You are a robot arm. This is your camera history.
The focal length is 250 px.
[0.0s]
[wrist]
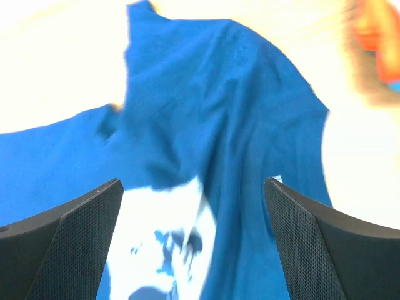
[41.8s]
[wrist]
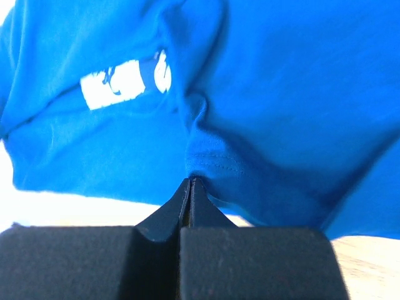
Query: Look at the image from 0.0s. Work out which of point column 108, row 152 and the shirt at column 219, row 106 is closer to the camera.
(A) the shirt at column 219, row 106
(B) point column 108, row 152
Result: (A)
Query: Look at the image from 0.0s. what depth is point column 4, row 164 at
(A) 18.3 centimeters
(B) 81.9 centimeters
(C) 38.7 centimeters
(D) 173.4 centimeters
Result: (C)
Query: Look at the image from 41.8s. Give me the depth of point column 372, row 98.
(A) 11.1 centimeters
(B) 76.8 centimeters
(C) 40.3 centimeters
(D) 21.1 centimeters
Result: (A)
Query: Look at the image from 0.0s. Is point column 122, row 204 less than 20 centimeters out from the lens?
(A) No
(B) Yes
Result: (A)
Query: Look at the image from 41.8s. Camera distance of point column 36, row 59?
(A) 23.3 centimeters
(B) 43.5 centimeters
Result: (A)
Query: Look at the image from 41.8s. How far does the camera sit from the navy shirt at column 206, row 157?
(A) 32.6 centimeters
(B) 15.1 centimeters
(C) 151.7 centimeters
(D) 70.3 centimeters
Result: (B)
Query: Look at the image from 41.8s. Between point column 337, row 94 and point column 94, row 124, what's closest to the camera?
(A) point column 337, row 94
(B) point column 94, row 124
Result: (A)
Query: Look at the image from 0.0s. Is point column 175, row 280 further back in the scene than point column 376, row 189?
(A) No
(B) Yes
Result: (B)
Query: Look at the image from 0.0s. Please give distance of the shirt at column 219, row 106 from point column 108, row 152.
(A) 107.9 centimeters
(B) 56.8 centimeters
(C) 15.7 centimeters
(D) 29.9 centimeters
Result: (C)
